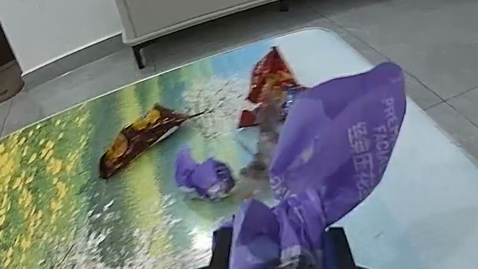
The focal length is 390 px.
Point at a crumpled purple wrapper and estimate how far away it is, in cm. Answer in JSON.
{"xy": [326, 154], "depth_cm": 11.5}
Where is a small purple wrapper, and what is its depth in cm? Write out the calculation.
Pixel: (207, 179)
Edge pixels: (195, 193), (210, 157)
Size in the image = √((210 − 195)² + (193 − 157)²) = 39 px
Physical size ≈ 3.3 cm
Depth = focal length × physical size ÷ size in the image = 390 × 3.3 ÷ 39 = 33.0 cm
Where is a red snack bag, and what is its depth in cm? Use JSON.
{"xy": [270, 84], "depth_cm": 39.5}
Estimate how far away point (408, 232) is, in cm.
27.8
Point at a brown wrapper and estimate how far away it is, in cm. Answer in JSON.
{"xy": [137, 141], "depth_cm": 38.3}
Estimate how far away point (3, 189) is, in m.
0.387
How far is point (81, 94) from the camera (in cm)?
152.6
